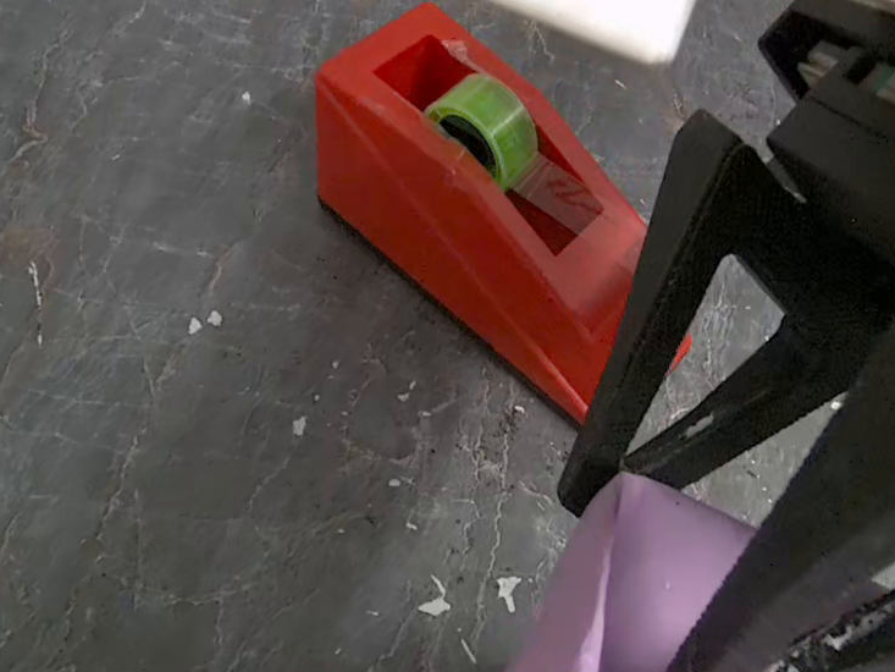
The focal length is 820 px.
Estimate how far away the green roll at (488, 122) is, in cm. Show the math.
Physical size ≈ 3.6 cm
Edges: (452, 88), (534, 166)
Apparent size = √((534 − 452)² + (166 − 88)²) = 113 px
Distance from the camera = focal length × physical size ÷ apparent size = 820 × 3.6 ÷ 113 = 26.1 cm
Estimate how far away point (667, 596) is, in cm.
14.4
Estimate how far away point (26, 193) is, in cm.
30.9
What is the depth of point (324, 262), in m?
0.321
